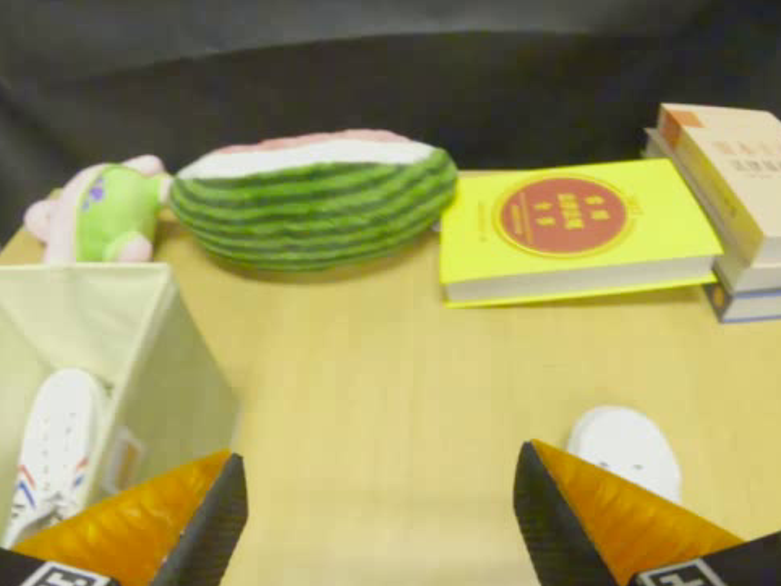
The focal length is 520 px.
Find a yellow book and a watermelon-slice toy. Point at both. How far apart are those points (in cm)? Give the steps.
Yellow book: at (576, 233), depth ~ 47.8 cm
Watermelon-slice toy: at (311, 201), depth ~ 45.9 cm
Offset in the image plane ~ 25.1 cm
Depth offset = 47.8 - 45.9 = 1.9 cm
Distance = sqrt(offset in the image plane**2 + depth offset**2) = sqrt(25.1**2 + 1.9**2) = 25.2 cm
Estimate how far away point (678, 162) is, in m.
0.55
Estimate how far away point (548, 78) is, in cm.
64.8
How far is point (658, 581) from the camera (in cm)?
6.3
